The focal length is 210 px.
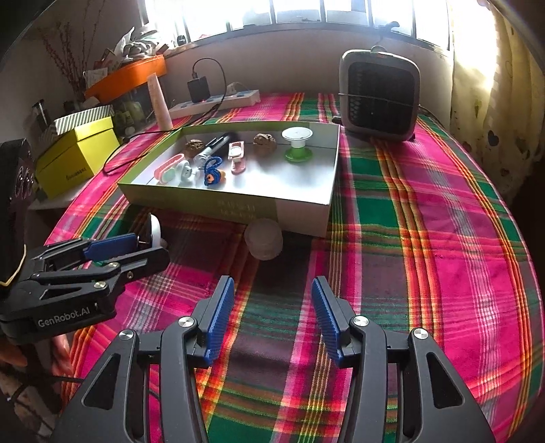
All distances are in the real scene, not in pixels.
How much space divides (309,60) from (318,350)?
0.634 meters

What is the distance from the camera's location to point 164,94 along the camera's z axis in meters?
0.535

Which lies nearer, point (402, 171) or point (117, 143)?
point (402, 171)

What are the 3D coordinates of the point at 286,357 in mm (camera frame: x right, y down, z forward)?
(10, 77, 107)

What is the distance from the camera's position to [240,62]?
46.8 cm

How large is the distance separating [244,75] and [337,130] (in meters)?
0.462

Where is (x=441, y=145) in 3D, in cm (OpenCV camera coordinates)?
(29.8, -14.4, 25.2)

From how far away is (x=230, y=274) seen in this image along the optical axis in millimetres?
150

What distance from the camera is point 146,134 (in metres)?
0.424

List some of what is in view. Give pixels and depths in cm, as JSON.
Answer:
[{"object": "worktop", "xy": [426, 239], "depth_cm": 14.5}, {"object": "grey boxy fan heater", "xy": [380, 95], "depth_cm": 20.9}]

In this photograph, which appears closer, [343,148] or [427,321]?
[427,321]

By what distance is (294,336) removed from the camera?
0.116 metres

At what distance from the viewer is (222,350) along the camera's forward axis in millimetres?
113

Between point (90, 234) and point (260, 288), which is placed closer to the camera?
point (260, 288)

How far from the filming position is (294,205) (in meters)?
0.144

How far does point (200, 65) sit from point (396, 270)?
0.714m

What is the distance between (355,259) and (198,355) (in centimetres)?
12.2

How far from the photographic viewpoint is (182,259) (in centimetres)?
16.4
